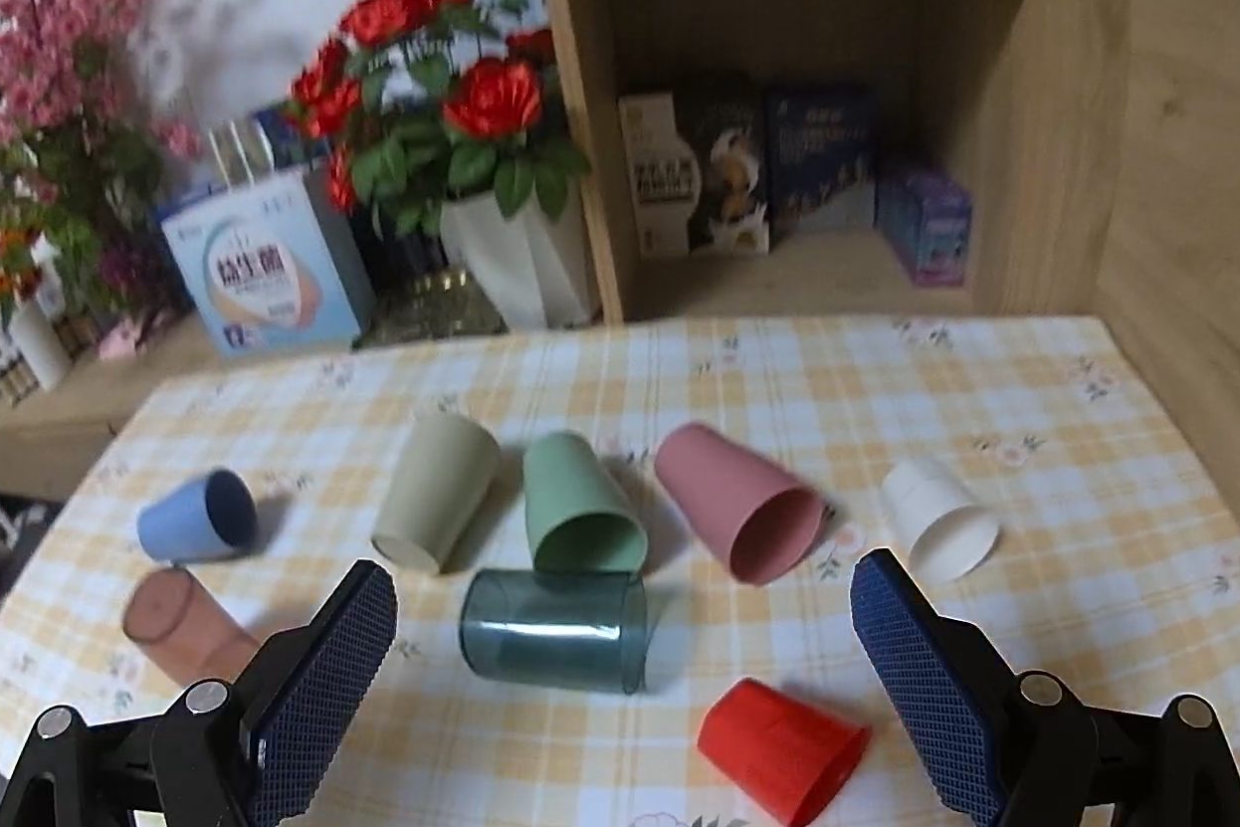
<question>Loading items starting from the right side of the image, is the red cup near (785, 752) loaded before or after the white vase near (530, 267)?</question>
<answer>Before</answer>
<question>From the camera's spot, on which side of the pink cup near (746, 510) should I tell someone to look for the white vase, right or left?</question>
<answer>Left</answer>
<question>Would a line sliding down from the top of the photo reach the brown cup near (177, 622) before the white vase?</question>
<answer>No</answer>
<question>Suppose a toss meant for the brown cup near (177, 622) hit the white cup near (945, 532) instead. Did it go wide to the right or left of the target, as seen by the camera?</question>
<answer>Right</answer>
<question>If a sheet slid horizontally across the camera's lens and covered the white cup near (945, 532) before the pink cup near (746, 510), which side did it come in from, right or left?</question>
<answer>Right</answer>
